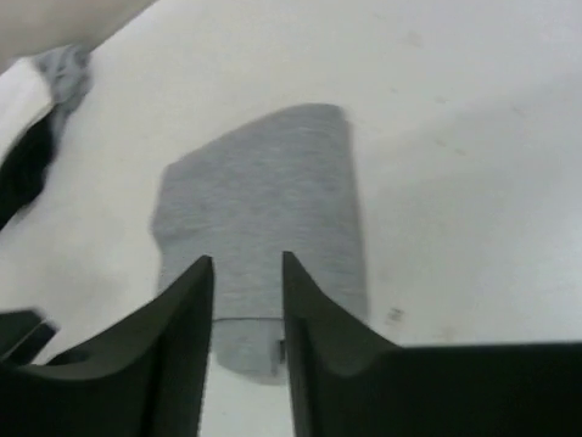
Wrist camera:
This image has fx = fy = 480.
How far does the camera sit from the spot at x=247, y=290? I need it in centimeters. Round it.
37 centimeters
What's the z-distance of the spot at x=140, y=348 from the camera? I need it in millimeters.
78 millimeters
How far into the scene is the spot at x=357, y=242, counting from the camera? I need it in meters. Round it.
0.32 meters
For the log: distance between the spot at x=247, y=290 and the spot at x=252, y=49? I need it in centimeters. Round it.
23 centimeters
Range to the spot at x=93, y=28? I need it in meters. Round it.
0.67 meters
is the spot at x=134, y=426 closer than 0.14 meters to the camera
yes
